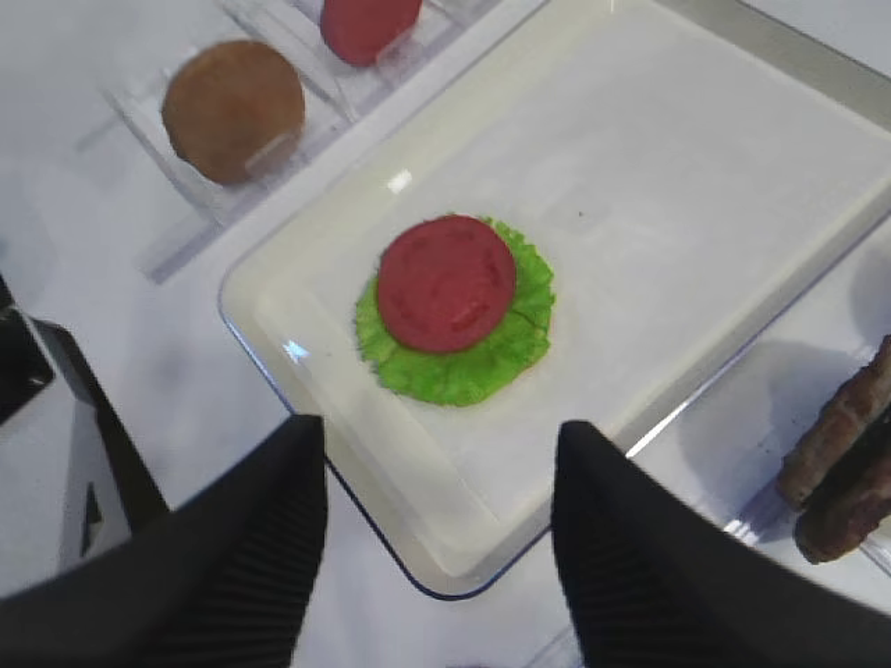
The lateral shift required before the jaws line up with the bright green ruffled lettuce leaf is 0.005 metres to the right.
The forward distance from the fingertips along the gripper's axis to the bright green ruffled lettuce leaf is 0.224 metres.
